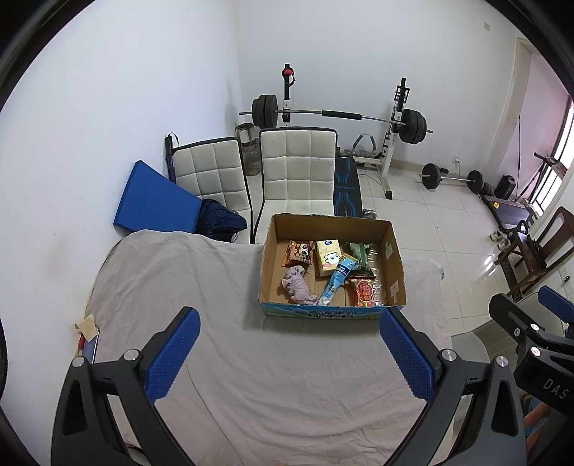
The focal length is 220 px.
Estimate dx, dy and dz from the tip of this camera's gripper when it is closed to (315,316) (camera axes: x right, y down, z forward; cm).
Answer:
(6.2, 13.6, 36.8)

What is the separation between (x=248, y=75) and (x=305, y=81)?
523 millimetres

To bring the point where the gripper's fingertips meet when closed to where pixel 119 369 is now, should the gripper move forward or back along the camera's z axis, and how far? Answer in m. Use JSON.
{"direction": "back", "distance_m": 0.077}

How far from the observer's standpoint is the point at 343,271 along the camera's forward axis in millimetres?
534

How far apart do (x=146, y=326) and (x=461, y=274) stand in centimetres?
196.7

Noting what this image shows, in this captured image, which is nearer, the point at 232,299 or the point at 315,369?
the point at 315,369

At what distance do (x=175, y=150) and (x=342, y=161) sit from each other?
4.724ft

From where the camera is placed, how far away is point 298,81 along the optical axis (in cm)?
157.8

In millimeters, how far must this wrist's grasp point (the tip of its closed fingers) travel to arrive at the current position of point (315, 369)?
408

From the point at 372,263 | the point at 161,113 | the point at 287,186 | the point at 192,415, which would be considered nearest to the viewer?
the point at 192,415

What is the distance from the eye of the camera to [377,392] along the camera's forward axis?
39.7 cm

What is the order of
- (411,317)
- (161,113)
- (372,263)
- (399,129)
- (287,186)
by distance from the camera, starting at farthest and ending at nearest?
(399,129)
(287,186)
(161,113)
(372,263)
(411,317)

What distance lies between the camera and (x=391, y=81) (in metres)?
1.43

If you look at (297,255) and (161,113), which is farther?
(161,113)

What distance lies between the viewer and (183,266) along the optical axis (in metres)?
0.61

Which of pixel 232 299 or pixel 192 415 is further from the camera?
pixel 232 299

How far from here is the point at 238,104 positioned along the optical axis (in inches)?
67.55

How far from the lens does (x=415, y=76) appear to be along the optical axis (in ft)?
4.35

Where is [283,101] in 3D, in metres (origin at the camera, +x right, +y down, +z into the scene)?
(-0.051, -1.257, 1.650)

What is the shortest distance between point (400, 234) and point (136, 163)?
1778 mm

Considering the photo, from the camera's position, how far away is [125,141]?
618mm

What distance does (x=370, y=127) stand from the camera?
1.81 meters

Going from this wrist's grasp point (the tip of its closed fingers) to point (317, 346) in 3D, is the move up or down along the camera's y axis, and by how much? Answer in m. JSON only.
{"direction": "down", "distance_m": 0.207}

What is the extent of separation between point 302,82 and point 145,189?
1.65 metres

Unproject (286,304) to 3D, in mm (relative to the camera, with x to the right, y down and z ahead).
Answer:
(-6, 122, 438)

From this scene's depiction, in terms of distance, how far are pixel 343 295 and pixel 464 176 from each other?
108.78 inches

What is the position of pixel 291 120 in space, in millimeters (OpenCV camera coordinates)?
(24, -1168, 1844)
